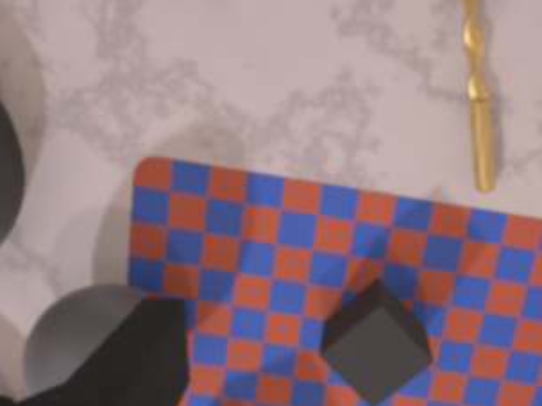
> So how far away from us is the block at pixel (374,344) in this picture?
0.258 m.
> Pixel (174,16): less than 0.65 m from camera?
Yes.
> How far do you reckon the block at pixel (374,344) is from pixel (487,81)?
0.123 m.
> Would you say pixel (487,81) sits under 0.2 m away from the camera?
No.
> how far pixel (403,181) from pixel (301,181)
0.046 m.
